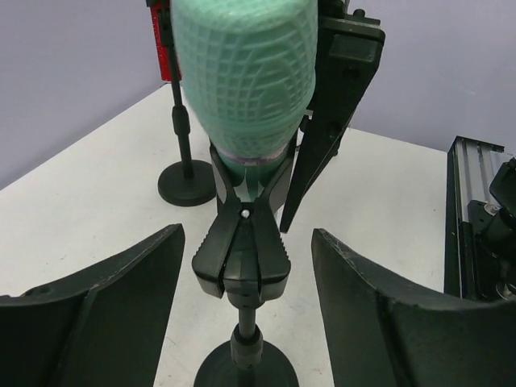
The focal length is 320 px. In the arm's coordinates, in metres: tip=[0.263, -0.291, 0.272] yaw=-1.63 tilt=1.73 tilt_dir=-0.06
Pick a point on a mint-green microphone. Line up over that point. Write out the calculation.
Mint-green microphone: at (246, 52)
Going straight down, the gripper lands at: (245, 233)
Error right in the picture ≈ 0.000 m
Error up in the picture ≈ -0.015 m (measured parallel to the ground, though from here the point appears above the landing spot)
Picture right, in the arm's axes = (cos(yaw), sin(yaw)) = (cos(-1.63), sin(-1.63)) = (-0.059, -0.998)
Picture up, in the arm's axes = (-sin(yaw), cos(yaw)) = (0.998, -0.059)
Move = error right × picture right + error up × picture up = 0.000 × (-0.059, -0.998) + (-0.015) × (0.998, -0.059) = (-0.015, 0.001) m
Target = tip + move = (0.263, -0.291) + (-0.015, 0.001) = (0.248, -0.290) m
Length of the move = √((-0.015)² + 0.001²) = 0.015 m
Lined up before the move (within 0.02 m)? 0.015 < 0.02, so yes
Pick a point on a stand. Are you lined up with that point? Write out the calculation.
Stand: at (187, 183)
Going straight down, the gripper lands at: (245, 233)
Error right in the picture ≈ -0.111 m
Error up in the picture ≈ 0.317 m
Picture right, in the arm's axes = (cos(yaw), sin(yaw)) = (cos(-1.63), sin(-1.63)) = (-0.059, -0.998)
Picture up, in the arm's axes = (-sin(yaw), cos(yaw)) = (0.998, -0.059)
Move = error right × picture right + error up × picture up = -0.111 × (-0.059, -0.998) + 0.317 × (0.998, -0.059) = (0.323, 0.092) m
Target = tip + move = (0.263, -0.291) + (0.323, 0.092) = (0.586, -0.199) m
Length of the move = √(0.323² + 0.092²) = 0.336 m
Lined up (within 0.02 m)? 0.336 ≥ 0.02, so no
